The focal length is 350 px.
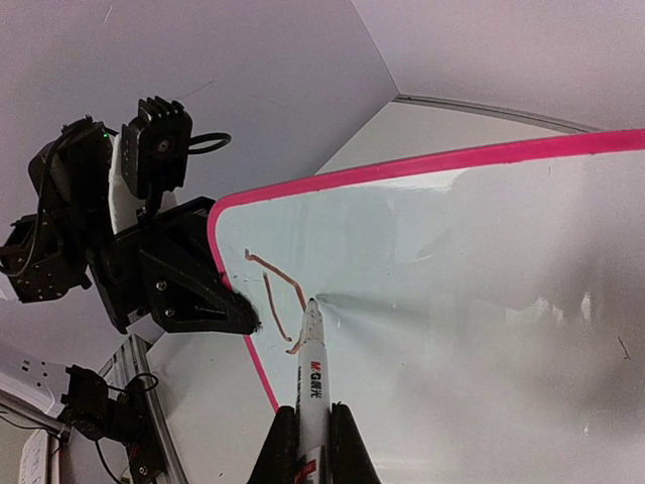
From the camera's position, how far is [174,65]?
0.465m

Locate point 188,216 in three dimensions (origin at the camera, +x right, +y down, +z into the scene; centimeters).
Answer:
(-8.0, -1.7, 21.1)

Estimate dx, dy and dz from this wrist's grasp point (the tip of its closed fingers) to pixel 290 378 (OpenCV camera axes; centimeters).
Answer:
(-1.6, 2.3, 8.8)

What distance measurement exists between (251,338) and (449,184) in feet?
0.451

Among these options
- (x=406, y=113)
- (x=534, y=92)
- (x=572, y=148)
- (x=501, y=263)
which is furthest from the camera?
(x=406, y=113)

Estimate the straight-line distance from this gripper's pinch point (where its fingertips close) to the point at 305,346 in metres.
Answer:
0.025

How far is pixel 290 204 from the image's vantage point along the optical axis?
13.5 cm

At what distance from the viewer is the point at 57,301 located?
0.495m

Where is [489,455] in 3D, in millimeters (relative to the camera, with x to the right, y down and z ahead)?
(82, 99, 128)

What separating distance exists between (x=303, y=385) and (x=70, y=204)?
232 mm

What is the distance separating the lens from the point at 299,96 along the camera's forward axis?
1.965 ft

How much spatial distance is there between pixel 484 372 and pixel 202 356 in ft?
1.557

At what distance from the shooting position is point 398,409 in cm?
14.8

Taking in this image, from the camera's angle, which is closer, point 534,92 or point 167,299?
point 167,299

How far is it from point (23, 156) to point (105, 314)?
1.038 feet

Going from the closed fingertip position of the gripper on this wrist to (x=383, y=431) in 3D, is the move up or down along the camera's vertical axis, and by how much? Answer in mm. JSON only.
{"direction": "down", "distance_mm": 45}

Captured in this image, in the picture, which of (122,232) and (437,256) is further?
(122,232)

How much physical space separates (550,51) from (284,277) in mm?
482

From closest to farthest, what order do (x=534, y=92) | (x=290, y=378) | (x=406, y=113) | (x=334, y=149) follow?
(x=290, y=378)
(x=534, y=92)
(x=406, y=113)
(x=334, y=149)

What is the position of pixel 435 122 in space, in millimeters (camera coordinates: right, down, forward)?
(211, -210, 556)

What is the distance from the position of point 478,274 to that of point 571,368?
5.2cm

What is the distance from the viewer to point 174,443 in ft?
1.384

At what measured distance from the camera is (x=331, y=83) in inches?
24.38

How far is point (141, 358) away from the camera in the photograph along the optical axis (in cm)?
56.8

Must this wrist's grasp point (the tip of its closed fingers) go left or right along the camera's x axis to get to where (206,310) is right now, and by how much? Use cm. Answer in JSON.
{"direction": "left", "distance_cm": 6.7}

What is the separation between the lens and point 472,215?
0.097 m

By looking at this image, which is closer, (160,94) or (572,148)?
(572,148)
